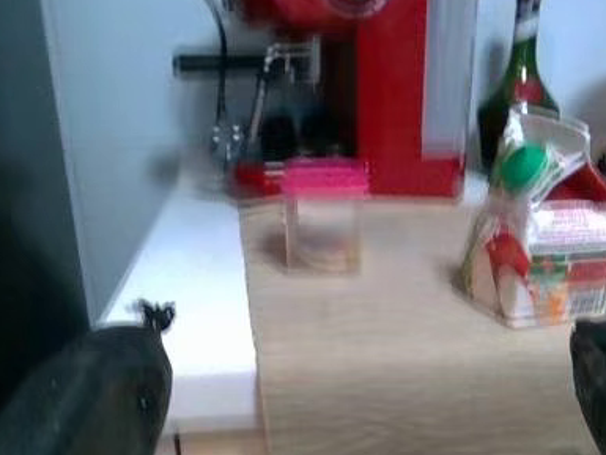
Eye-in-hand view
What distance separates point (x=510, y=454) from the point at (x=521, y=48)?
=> 549 millimeters.
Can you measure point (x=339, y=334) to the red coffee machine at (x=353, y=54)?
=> 362 millimeters.
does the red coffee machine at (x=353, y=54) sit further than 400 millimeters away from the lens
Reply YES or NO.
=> YES.
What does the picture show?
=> It shows a blurry view of a counter with a red machine, a pink-lidded clear container, a carton and a green bottle, seen between dark gripper fingers.
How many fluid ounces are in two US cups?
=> Two US cups hold 16 US fluid ounces.
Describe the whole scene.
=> A pale wooden surface with a white strip along its left side holds a small clear container with a pink lid, and a carton with a green cap stands to the right. Behind them are a red machine and a dark green bottle against a pale wall. Dark gripper parts show at the left and right edges.
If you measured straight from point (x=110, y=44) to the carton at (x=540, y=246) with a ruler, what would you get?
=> 681 millimeters.
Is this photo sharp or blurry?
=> It is blurry, with smeared edges that look like motion blur.
